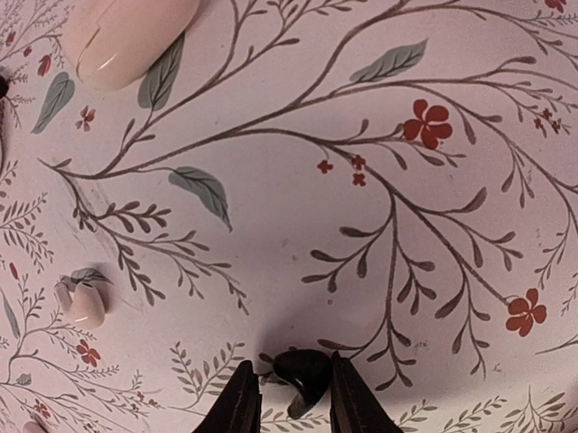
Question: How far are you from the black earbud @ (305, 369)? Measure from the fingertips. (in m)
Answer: 0.005 m.

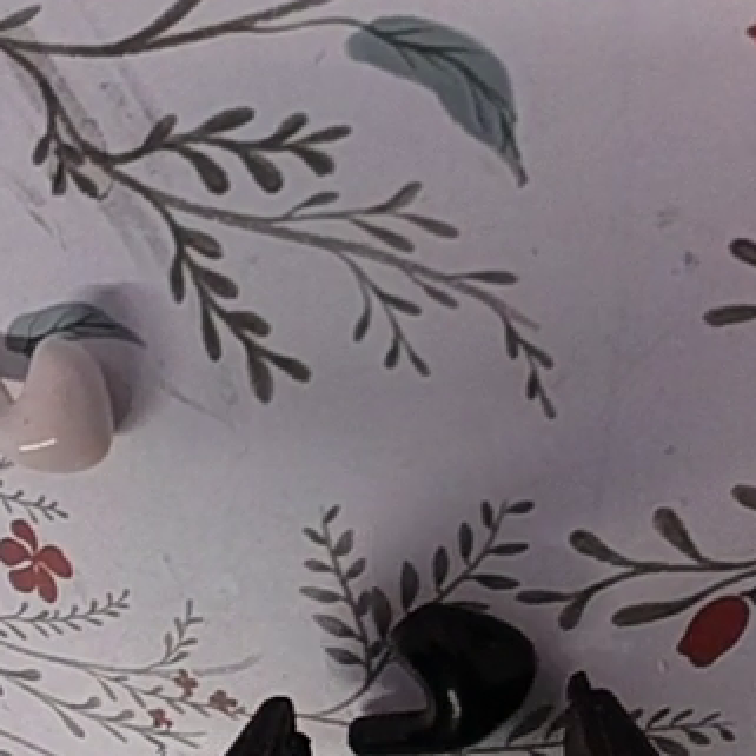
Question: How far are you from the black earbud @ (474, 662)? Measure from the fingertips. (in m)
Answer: 0.010 m.

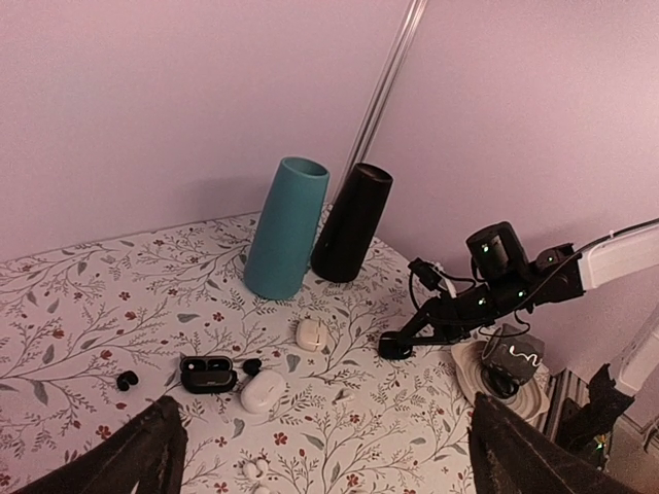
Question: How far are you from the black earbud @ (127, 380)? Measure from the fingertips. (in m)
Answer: 0.349 m.

